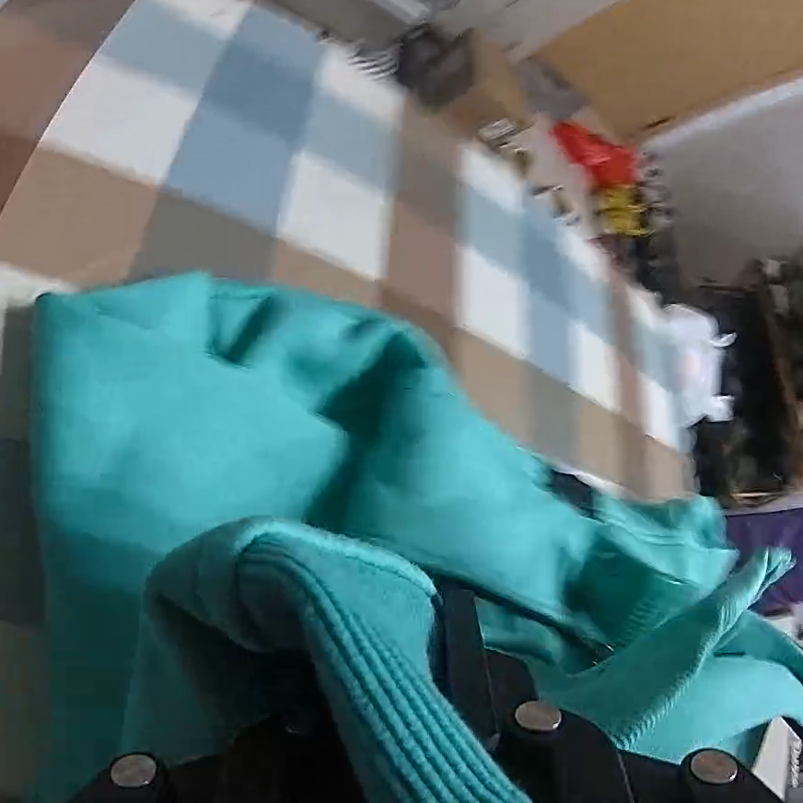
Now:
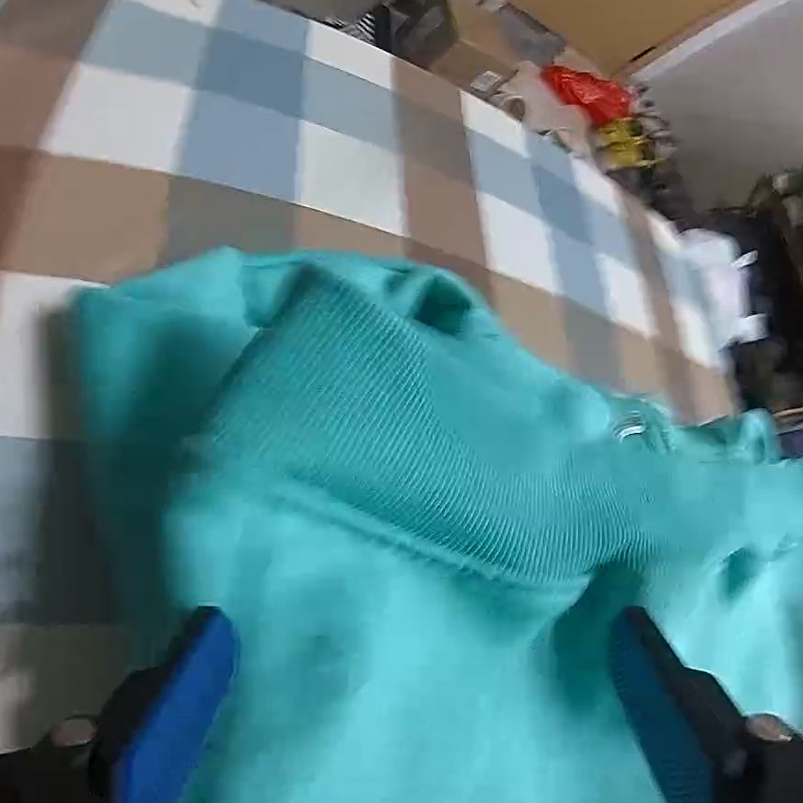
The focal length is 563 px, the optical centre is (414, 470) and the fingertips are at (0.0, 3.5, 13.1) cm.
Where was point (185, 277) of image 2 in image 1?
[153, 296]
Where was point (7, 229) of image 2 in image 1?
out of view
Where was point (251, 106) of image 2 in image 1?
[252, 127]
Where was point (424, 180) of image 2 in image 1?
[408, 226]
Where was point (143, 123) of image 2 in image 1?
[143, 129]
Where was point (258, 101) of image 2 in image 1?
[260, 124]
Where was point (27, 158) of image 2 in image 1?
[22, 146]
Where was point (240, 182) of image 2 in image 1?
[226, 205]
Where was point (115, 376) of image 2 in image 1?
[67, 386]
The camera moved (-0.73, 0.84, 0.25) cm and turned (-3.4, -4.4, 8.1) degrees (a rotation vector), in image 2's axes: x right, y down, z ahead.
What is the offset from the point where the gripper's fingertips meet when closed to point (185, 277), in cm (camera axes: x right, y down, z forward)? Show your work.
Same point in image 1: (153, 296)
Lens distortion: too large to triangulate
Depth by eye ~ 17.2 cm
Right of the camera ~ -7.8 cm
Down from the camera ~ -6.5 cm
From the fingertips = (right, down, depth) - fingertips = (-7.8, -6.5, 17.2) - (0.0, 3.5, 13.1) = (-7.8, -10.0, 4.1) cm
Between the fingers? no
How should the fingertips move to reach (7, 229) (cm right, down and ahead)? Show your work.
Same point in image 1: out of view, so can't triangulate
Depth by eye ~ 15.6 cm
Right of the camera ~ -15.3 cm
Down from the camera ~ -9.0 cm
From the fingertips = (right, down, depth) - fingertips = (-15.3, -9.0, 15.6) - (0.0, 3.5, 13.1) = (-15.3, -12.5, 2.5) cm
Between the fingers? no
